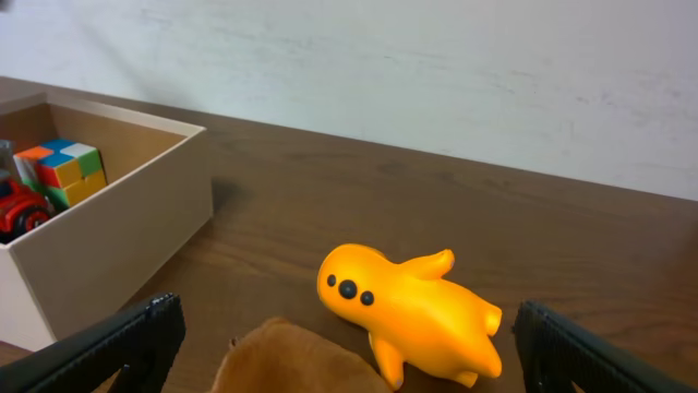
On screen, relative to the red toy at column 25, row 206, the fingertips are lower.
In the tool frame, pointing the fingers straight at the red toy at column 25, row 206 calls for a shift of 28 cm left and 6 cm down.
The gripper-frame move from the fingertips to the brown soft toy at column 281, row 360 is 4 cm left, 9 cm down and 7 cm forward.
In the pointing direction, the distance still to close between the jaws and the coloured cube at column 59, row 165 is 25 cm.
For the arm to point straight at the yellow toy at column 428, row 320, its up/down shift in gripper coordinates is 10 cm down.
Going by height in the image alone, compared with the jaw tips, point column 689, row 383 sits lower.
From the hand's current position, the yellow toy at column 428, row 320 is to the right.
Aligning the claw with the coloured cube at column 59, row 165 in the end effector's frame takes 28 cm left and 4 cm down.
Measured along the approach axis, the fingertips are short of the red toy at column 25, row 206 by 20 cm.
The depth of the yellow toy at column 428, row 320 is 24 cm.
